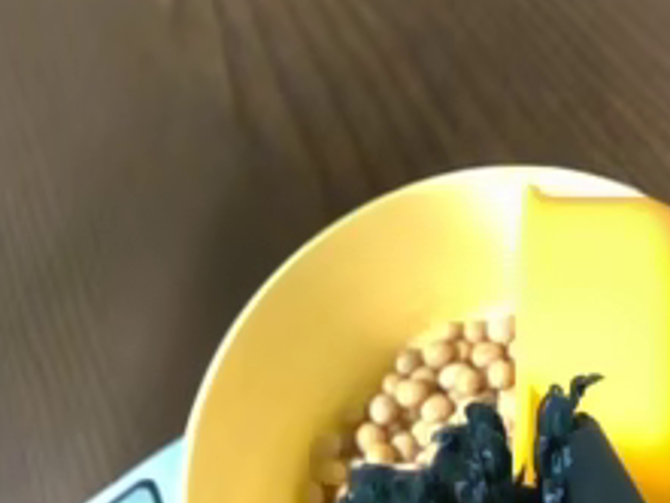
- Tell me whether the surface at (140, 274) is closer to the camera than the surface at (507, 249).
- nope
- Can you measure the surface at (401, 37) to the surface at (89, 334)? A rough figure will do.
- 6 inches
- Which is nearer to the camera, would you say: the surface at (89, 334) or the surface at (156, 92)?
- the surface at (89, 334)
- Which sits further from the lens, the surface at (401, 37) or the surface at (604, 101)?
- the surface at (401, 37)
- At what distance from the camera does the surface at (198, 246) appear? A rough figure will do.
- 14 inches
- Distance between the surface at (198, 246) and the surface at (156, 92) please
A rough figure will do.
- 3 inches
